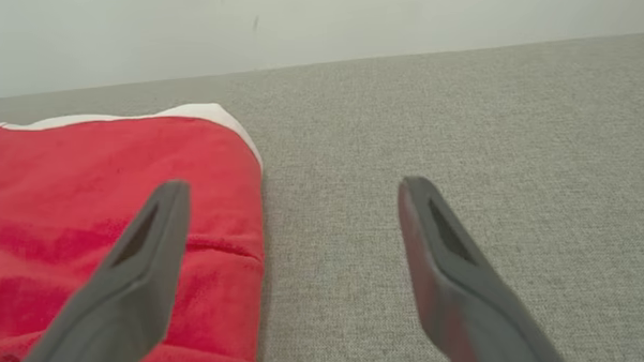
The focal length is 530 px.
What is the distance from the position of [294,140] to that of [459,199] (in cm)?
11.6

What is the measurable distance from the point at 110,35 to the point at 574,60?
0.513 metres

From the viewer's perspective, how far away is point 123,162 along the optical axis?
0.243 m

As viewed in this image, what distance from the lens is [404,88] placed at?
388 mm

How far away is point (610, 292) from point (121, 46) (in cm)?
59.8

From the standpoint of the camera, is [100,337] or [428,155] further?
[428,155]

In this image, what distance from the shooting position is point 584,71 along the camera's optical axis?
0.383 metres

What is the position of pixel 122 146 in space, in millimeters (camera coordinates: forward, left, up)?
(249, 95, 17)

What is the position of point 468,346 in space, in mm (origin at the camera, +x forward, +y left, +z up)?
(77, -22, -24)

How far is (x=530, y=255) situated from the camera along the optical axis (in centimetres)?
23.3

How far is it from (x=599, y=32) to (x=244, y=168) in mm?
517

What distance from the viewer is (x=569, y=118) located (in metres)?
0.323

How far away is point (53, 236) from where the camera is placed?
0.210 metres

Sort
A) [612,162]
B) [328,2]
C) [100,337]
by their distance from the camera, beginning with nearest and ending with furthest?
[100,337] < [612,162] < [328,2]

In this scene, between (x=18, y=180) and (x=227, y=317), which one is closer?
(x=227, y=317)

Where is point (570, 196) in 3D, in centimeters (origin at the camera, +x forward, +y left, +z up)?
(26.0, -12.4, -0.7)

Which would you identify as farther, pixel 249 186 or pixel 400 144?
pixel 400 144

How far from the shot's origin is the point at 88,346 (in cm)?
7.1

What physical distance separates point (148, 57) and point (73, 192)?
1.492 ft

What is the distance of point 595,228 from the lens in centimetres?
24.2

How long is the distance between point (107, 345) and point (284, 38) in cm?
58.1

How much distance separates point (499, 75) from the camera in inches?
15.43

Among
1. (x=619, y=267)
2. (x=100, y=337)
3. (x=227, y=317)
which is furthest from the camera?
(x=619, y=267)
